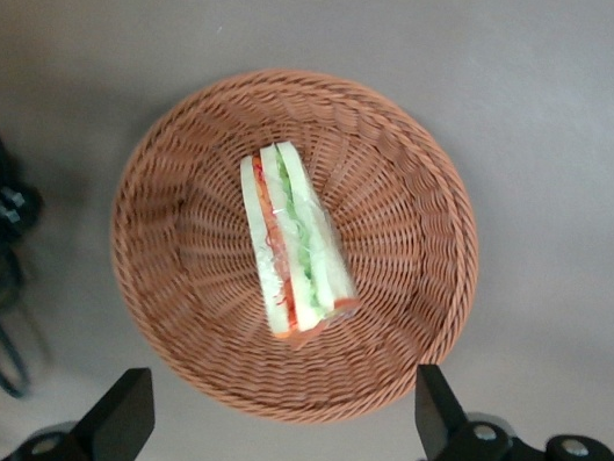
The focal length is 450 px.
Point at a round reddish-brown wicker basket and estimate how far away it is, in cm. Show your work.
Pixel: (413, 170)
Edge pixels: (165, 359), (426, 130)
Apparent size = √((426 − 165)² + (359 − 130)²) = 347 px
Actual size ≈ 28.7 cm
Depth = focal length × actual size ÷ apparent size = 450 × 28.7 ÷ 347 = 37.2 cm
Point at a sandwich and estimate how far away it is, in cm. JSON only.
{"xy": [295, 246], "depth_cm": 30.6}
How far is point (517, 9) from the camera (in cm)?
34.5
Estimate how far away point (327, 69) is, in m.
0.367
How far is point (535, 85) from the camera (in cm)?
35.7
